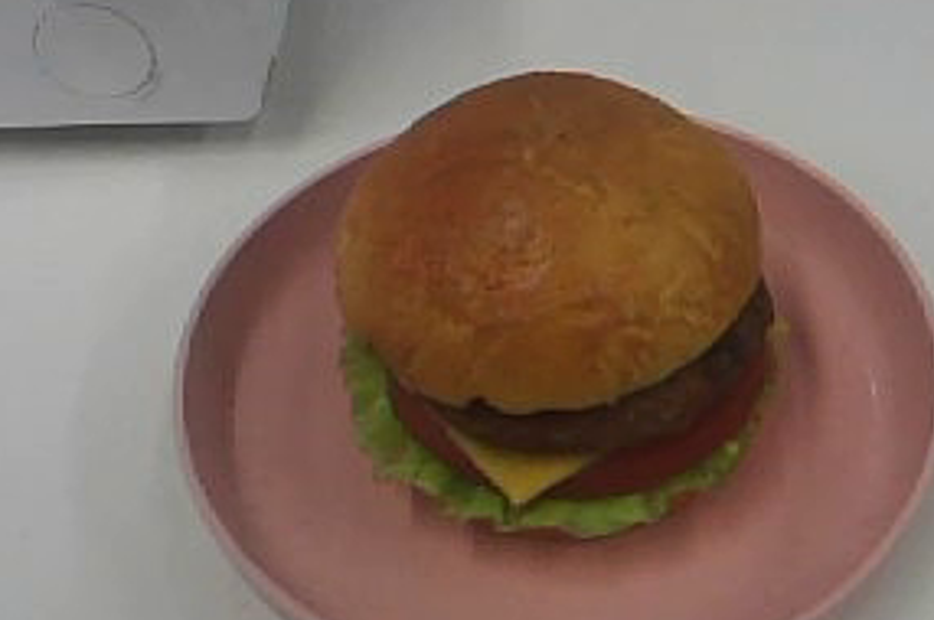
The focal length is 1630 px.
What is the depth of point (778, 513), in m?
0.426
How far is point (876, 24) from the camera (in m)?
0.568
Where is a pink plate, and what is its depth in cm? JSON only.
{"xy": [481, 618], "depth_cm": 40.5}
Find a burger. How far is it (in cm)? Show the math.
Location: (547, 256)
Endpoints: (555, 73), (555, 530)
Size in pixels = 530 - 73 = 457 px
True size ≈ 11.2 cm
Distance = focal length * true size / size in pixels = 1630 * 11.2 / 457 = 39.9 cm
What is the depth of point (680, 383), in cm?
39.2
